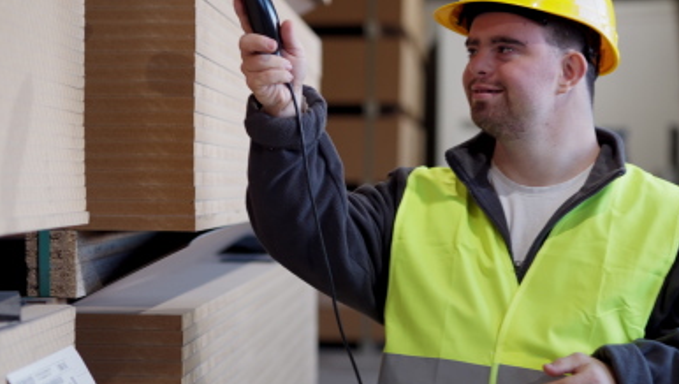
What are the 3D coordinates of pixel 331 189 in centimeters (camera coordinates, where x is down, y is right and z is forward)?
(-1, -2, 170)

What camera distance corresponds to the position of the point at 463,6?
2.07 meters

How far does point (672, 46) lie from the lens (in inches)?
275

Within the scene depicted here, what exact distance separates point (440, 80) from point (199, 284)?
540 cm

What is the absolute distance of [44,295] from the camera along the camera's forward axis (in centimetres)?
147

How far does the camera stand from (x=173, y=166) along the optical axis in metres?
1.45

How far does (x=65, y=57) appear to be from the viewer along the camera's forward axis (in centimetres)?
118

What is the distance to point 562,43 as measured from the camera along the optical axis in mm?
1908

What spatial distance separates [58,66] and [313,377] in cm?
257

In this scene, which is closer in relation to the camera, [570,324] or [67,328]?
[67,328]

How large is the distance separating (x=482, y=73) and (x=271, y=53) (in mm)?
575

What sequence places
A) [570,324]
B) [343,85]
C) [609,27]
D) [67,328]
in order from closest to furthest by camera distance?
[67,328] < [570,324] < [609,27] < [343,85]

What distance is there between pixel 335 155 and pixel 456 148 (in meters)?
0.37

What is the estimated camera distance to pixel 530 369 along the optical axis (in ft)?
5.36

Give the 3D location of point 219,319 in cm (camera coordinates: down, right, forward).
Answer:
(27, -25, 185)

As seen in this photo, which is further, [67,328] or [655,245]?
[655,245]

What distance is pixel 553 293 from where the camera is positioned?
1678 mm

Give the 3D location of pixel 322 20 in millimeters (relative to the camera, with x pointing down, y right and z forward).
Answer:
(-1157, -113, 5853)

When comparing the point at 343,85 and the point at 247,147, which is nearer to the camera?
the point at 247,147

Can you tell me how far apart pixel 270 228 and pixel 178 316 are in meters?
0.24

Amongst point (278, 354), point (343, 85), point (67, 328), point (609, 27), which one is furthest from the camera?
point (343, 85)

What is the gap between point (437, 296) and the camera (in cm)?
172

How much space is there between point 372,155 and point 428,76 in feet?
9.72
